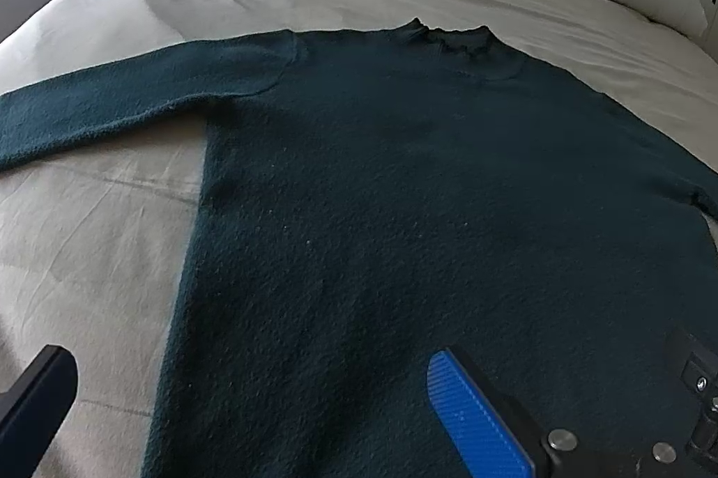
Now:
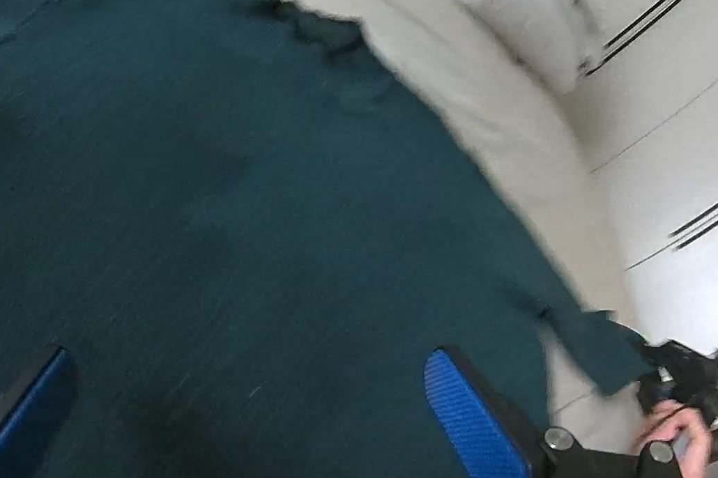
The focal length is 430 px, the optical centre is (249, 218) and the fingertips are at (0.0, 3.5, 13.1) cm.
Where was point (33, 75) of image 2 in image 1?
[299, 98]
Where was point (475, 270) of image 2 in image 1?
[621, 173]
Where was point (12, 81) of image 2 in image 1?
[289, 101]
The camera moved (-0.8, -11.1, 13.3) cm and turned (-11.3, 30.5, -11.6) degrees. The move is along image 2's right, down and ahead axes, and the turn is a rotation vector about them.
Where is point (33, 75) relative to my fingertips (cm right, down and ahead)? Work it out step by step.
Match in image 1: (299, 98)
Lens distortion: too large to triangulate
Depth by eye ≈ 17.9 cm
Right of the camera ≈ -10.4 cm
Down from the camera ≈ -6.8 cm
Offset = (right, down, depth) - fingertips = (-10.4, -6.8, 17.9) - (0.0, 3.5, 13.1) = (-10.4, -10.3, 4.8) cm
Between the fingers? no
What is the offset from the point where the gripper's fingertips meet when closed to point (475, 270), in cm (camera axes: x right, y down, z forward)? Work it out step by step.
Match in image 1: (621, 173)
Lens distortion: too large to triangulate
Depth by eye ≈ 31.5 cm
Right of the camera ≈ 18.5 cm
Down from the camera ≈ 4.3 cm
Offset = (right, down, depth) - fingertips = (18.5, 4.3, 31.5) - (0.0, 3.5, 13.1) = (18.5, 0.8, 18.4) cm
Between the fingers? no
